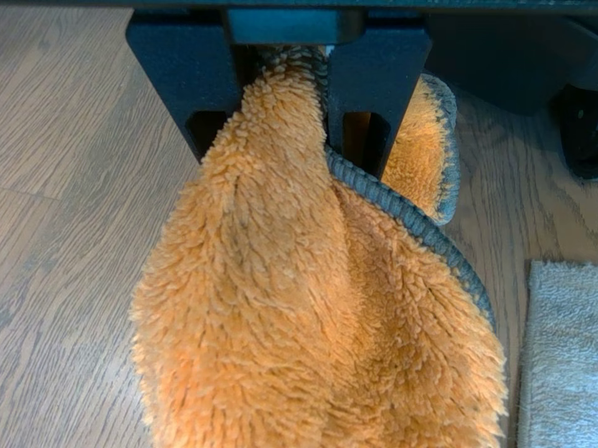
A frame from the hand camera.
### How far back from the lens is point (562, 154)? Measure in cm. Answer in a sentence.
I'd say 48.9 centimeters.

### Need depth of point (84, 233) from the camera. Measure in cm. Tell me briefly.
48.4 centimeters or so.

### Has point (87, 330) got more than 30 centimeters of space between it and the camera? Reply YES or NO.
YES

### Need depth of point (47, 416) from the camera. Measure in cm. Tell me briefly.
Roughly 40.1 centimeters from the viewpoint.

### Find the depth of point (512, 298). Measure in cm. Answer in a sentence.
It's roughly 41.5 centimeters from the lens.

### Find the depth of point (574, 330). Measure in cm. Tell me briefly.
Somewhere near 36.7 centimeters.

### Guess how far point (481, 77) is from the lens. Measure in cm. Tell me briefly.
About 45.3 centimeters.

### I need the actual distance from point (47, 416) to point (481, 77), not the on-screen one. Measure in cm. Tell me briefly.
Estimated: 58.0 centimeters.

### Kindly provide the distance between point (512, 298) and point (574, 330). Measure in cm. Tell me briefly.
Around 6.5 centimeters, point to point.

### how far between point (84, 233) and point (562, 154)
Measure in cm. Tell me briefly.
Just about 59.8 centimeters.

